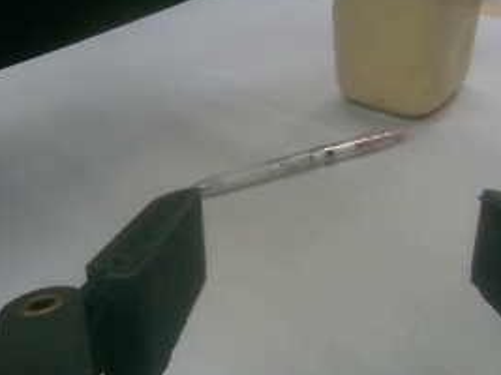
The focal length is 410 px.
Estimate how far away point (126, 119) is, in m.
0.34
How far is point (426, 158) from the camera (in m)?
0.26
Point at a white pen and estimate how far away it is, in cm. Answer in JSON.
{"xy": [376, 141], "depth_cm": 26.9}
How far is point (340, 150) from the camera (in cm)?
26.3
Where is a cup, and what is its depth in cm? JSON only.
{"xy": [406, 2], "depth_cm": 23.8}
